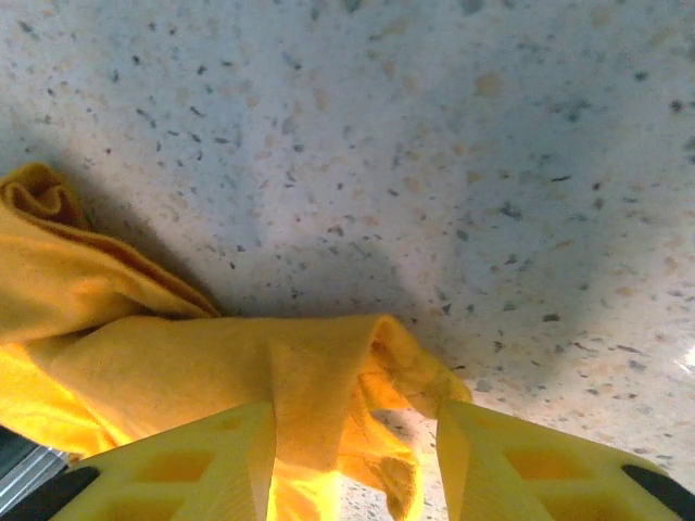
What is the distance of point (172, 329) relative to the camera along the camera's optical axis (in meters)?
0.121

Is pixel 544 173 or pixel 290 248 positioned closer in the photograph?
pixel 544 173

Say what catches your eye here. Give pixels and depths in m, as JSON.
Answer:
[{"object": "t-shirt", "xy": [163, 358], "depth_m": 0.115}]

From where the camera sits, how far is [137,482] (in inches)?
2.41

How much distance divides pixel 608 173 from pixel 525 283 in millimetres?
24

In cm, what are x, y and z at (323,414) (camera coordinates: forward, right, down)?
(9.7, -0.6, 3.4)

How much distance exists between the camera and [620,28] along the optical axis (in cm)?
4.9

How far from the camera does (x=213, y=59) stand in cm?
7.9

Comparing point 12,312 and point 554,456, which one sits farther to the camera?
point 12,312

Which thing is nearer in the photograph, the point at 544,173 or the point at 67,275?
the point at 544,173

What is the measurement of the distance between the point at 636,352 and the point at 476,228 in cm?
3.5

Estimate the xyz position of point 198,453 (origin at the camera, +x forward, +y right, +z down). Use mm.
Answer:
(70, -25, 31)

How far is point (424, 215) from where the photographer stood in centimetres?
7.7

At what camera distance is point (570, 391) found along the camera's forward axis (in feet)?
0.280

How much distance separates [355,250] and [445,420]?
39 millimetres

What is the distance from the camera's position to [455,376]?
98 millimetres

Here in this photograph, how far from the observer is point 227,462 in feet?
0.213
